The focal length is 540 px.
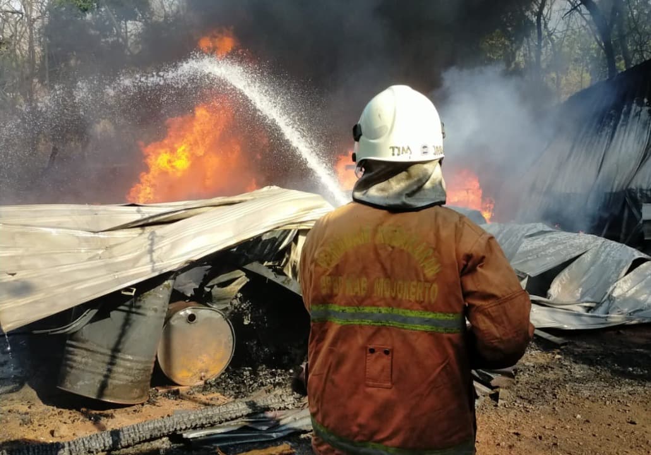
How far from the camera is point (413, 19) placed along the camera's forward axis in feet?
57.6

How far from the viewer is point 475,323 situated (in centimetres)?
162

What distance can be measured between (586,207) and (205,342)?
8376 millimetres

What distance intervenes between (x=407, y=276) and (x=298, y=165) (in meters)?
16.7

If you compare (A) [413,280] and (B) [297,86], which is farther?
(B) [297,86]

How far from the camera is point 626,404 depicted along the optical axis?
14.4ft

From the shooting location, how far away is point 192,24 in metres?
18.0

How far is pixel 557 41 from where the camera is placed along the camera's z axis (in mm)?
30734

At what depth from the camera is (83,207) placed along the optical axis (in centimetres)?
554

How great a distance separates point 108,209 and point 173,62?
1434 cm

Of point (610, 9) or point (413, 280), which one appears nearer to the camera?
point (413, 280)

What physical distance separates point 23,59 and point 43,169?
652 cm

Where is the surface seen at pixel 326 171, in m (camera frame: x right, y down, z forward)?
(0.02, -1.93, 18.56)

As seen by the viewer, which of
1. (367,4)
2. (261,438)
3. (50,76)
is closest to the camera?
(261,438)

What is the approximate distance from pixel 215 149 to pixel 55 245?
1273cm

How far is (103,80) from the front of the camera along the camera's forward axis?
18688mm

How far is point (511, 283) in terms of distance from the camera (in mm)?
1594

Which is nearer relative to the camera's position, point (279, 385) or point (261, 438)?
point (261, 438)

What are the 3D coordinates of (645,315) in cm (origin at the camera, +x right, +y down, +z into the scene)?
(376, 103, 632)

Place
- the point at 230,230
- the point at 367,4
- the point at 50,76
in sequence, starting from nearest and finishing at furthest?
the point at 230,230
the point at 367,4
the point at 50,76

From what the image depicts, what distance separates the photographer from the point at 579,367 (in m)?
5.29

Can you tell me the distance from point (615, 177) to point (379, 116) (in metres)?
9.80

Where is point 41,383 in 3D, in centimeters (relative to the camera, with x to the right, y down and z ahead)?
(-277, 153, 526)
